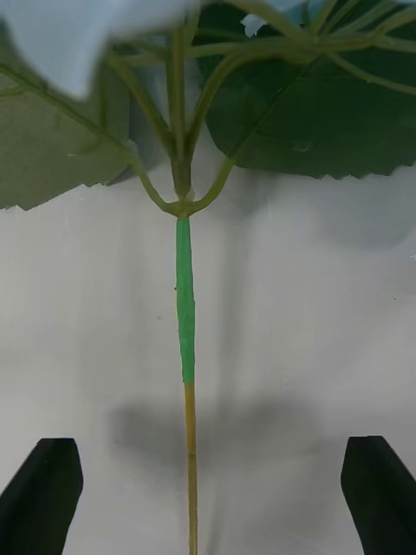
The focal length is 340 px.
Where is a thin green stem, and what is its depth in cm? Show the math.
Pixel: (133, 83)
Edges: (113, 54), (173, 146)
Span in pixels = √((173 - 113)² + (146 - 54)²) = 110 px
Physical span ≈ 3.0 cm
Distance from the camera = focal length × physical span / span in pixels = 340 × 3.0 / 110 = 9.3 cm
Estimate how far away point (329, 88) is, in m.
0.091
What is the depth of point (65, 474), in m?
0.093
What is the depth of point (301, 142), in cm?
9.5
